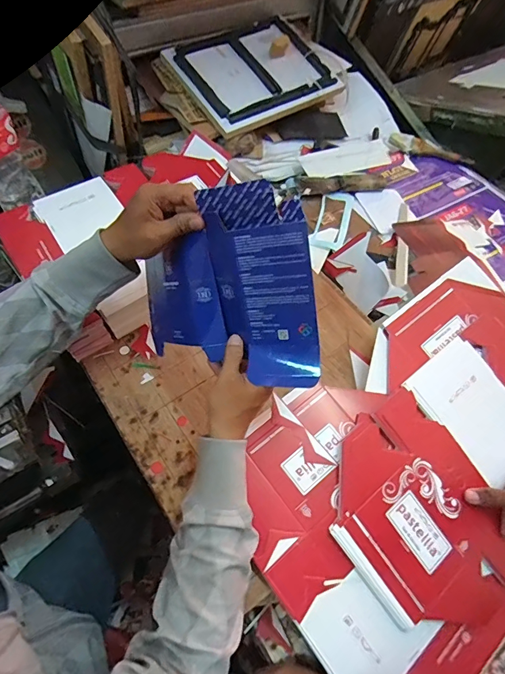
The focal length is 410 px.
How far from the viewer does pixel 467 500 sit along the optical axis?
1.733 ft

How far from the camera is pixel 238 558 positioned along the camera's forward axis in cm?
42.7

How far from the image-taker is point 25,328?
1.575ft

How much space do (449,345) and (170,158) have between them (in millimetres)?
587

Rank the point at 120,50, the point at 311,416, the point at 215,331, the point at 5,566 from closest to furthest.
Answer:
the point at 215,331
the point at 311,416
the point at 120,50
the point at 5,566

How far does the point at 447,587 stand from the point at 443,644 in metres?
0.060

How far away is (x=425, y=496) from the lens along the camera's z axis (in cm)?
52.1

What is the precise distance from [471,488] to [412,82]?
4.030 ft

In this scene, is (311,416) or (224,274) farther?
(311,416)

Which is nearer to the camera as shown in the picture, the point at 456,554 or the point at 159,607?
the point at 159,607

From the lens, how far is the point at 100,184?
28.01 inches

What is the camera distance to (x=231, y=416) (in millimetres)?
456

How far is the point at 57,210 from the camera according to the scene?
0.676 m

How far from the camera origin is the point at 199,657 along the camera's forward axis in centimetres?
38.8

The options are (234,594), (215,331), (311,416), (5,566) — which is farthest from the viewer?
(5,566)

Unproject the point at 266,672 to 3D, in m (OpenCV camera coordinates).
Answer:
(0.016, 0.395, 0.479)

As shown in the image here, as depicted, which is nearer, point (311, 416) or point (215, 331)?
point (215, 331)

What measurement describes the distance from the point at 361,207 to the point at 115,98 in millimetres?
543

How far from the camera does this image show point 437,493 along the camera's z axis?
52.8cm

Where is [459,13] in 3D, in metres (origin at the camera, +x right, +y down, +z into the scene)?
(0.702, -1.093, 1.374)

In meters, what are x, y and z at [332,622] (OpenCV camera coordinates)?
(0.092, 0.326, 0.465)

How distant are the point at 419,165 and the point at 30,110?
36.34 inches

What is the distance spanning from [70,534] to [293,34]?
1246 millimetres
